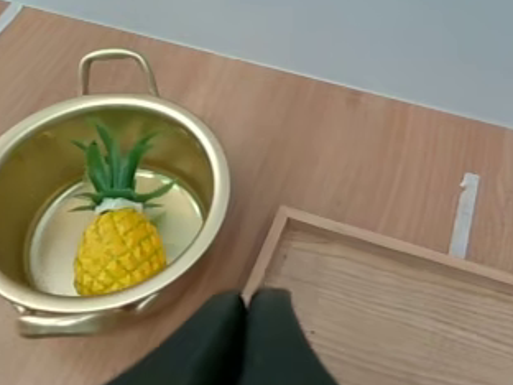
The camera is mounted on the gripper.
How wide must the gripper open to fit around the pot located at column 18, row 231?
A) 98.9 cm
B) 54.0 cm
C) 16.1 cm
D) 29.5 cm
C

